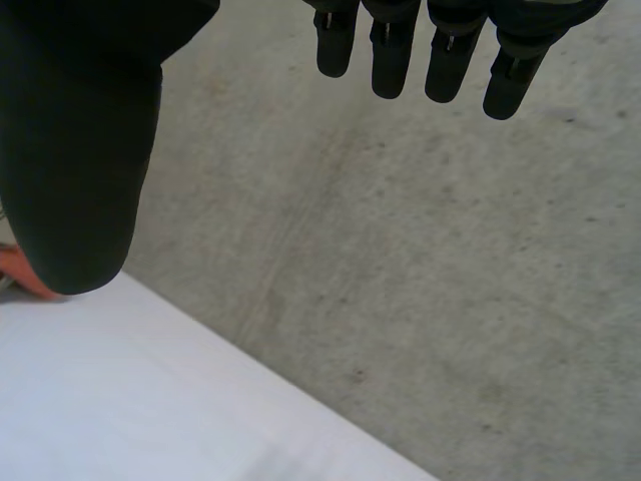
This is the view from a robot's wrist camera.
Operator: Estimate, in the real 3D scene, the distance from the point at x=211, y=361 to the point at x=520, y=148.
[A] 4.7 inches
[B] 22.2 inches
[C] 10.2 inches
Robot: [B] 22.2 inches
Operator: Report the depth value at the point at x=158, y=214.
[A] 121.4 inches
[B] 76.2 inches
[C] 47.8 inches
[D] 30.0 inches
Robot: [D] 30.0 inches
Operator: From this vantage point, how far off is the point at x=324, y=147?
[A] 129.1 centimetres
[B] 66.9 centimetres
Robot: [B] 66.9 centimetres
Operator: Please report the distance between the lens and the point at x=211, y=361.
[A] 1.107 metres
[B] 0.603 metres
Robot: [B] 0.603 metres
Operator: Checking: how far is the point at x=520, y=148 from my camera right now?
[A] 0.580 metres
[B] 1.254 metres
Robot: [A] 0.580 metres
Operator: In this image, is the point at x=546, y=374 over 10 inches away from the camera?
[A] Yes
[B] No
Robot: [A] Yes
